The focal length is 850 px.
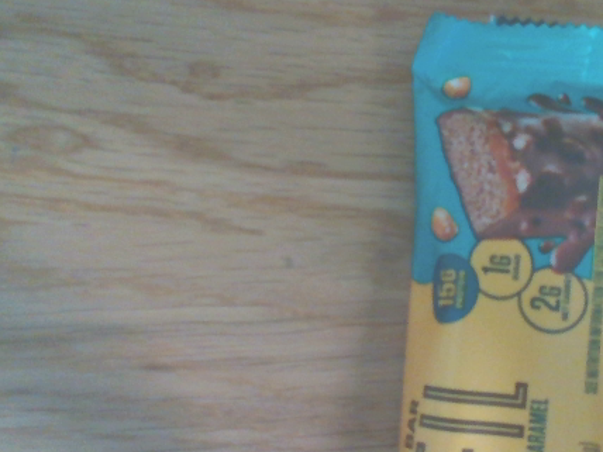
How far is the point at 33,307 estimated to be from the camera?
17.1 cm

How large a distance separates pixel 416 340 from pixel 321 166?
0.132 ft

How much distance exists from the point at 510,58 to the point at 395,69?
0.087 ft

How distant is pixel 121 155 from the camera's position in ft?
0.565

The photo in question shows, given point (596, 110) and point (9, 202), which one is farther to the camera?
point (9, 202)

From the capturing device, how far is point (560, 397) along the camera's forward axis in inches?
5.79

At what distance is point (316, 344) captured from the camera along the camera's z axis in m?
0.169

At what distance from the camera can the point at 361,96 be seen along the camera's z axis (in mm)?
172

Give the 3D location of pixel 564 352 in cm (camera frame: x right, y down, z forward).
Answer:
(4.6, 2.2, 14.8)

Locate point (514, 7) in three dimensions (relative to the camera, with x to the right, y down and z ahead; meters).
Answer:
(0.043, -0.044, 0.172)

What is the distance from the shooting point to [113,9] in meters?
0.174

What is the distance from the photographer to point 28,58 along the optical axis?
0.174 metres

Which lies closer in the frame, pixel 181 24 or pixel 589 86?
pixel 589 86

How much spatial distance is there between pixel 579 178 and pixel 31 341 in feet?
0.355

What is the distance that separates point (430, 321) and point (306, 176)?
3.9 cm

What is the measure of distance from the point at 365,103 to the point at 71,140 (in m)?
0.059

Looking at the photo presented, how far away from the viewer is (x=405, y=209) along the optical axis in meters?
0.170

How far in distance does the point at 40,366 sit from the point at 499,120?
0.326ft

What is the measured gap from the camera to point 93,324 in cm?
17.0

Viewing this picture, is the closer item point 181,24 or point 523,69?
point 523,69

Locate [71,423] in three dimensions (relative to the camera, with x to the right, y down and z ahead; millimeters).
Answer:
(-44, 38, 169)
